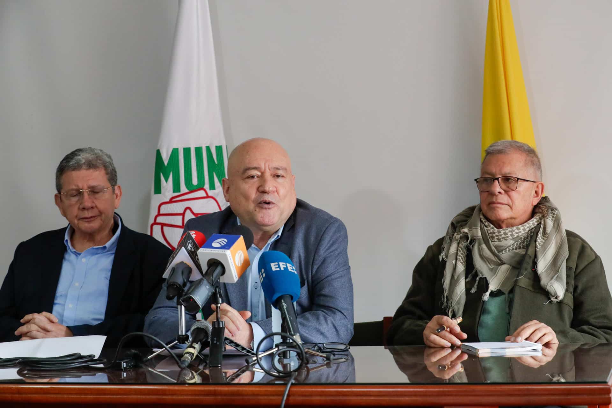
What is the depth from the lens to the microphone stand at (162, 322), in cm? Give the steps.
Edge pixels: (162, 289), (162, 347)
True size across the view: about 12.9 cm
Apparent size = 347 - 289 = 58 px
Focal length: about 1550 px
Distance from the camera = focal length * true size / apparent size = 1550 * 12.9 / 58 = 344.7 cm
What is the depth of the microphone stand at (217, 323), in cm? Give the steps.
Edge pixels: (220, 287), (213, 367)
True size across the view: about 17.8 cm
Apparent size = sqrt((220 - 213)^2 + (367 - 287)^2) = 80 px
Distance from the camera = focal length * true size / apparent size = 1550 * 17.8 / 80 = 344.9 cm
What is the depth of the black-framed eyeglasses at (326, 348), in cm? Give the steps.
Edge pixels: (304, 347), (349, 347)
True size across the view: about 10.5 cm
Apparent size = 349 - 304 = 45 px
Distance from the camera = focal length * true size / apparent size = 1550 * 10.5 / 45 = 361.7 cm
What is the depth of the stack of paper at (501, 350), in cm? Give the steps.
Edge pixels: (460, 349), (542, 346)
True size across the view: about 18.9 cm
Apparent size = sqrt((542 - 460)^2 + (349 - 346)^2) = 82 px
Distance from the camera = focal length * true size / apparent size = 1550 * 18.9 / 82 = 357.3 cm
